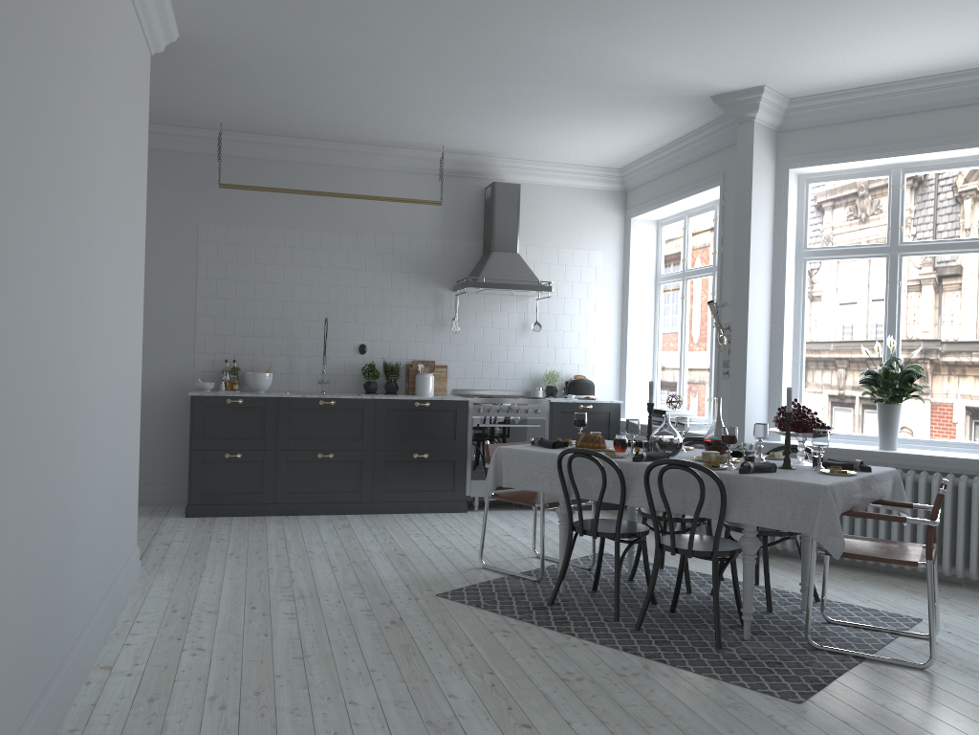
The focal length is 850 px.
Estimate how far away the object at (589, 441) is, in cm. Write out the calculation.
Opposite edges: (576, 442), (606, 443)
True size ≈ 18.5 cm
Size in pixels = √((606 - 576)² + (443 - 442)²) = 30 px
Distance from the camera = focal length · true size / size in pixels = 850 · 18.5 / 30 = 524.2 cm
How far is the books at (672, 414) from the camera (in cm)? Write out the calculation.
Opposite edges: (654, 419), (695, 414)
True size ≈ 37.1 cm
Size in pixels = √((695 - 654)² + (419 - 414)²) = 41 px
Distance from the camera = focal length · true size / size in pixels = 850 · 37.1 / 41 = 769.1 cm
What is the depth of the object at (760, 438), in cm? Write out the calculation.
Opposite edges: (760, 422), (760, 461)
True size ≈ 22.3 cm
Size in pixels = 461 - 422 = 39 px
Distance from the camera = focal length · true size / size in pixels = 850 · 22.3 / 39 = 486.0 cm
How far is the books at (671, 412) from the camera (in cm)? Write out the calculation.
Opposite edges: (653, 413), (694, 414)
True size ≈ 37.7 cm
Size in pixels = √((694 - 653)² + (414 - 413)²) = 41 px
Distance from the camera = focal length · true size / size in pixels = 850 · 37.7 / 41 = 781.6 cm
